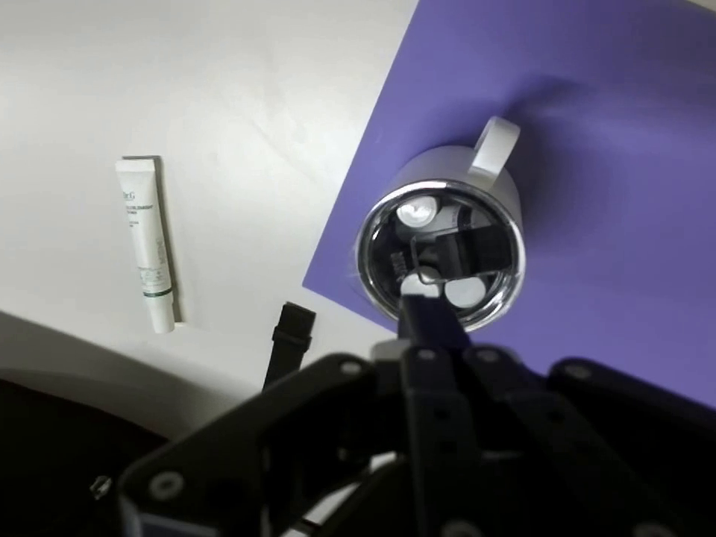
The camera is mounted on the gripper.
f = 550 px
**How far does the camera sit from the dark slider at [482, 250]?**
0.28 metres

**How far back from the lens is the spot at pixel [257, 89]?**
0.37 metres

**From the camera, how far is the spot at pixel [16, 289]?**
0.50 metres

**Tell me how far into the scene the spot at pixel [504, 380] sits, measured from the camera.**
0.12 metres

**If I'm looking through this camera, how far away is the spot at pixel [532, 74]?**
0.33 metres

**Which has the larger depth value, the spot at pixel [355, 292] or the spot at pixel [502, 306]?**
The spot at pixel [355, 292]

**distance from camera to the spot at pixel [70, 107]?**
0.41 metres

